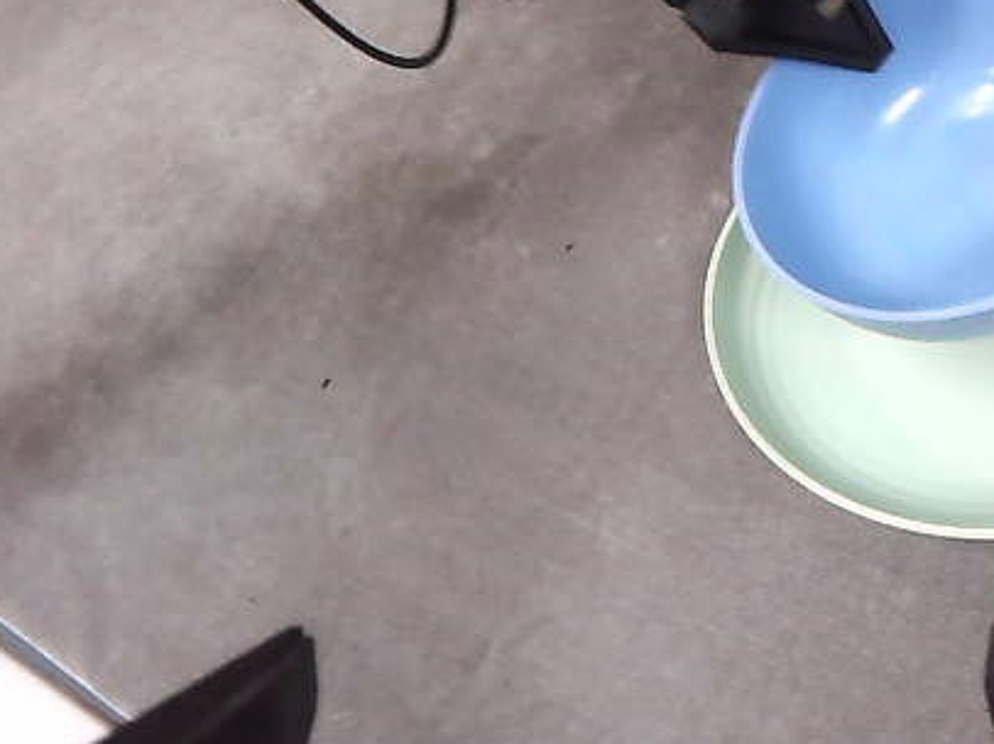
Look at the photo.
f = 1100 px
[INFO] gripper lateral delta to the blue bowl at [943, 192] (cm): right 10.6
